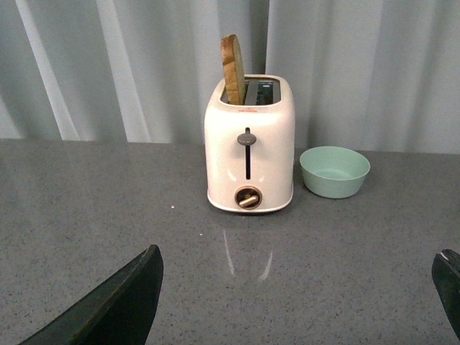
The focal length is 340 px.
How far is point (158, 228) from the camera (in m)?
0.500
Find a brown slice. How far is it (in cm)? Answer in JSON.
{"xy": [232, 57], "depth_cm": 47.6}
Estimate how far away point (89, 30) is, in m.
0.636
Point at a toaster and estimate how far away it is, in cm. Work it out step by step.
Position in the image: (249, 136)
Endpoints: (205, 143), (294, 143)
Span in pixels = 294 − 205 = 89 px
Physical span ≈ 12.3 cm
Distance = focal length × physical span / span in pixels = 340 × 12.3 / 89 = 47.0 cm
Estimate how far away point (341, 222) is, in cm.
51.8
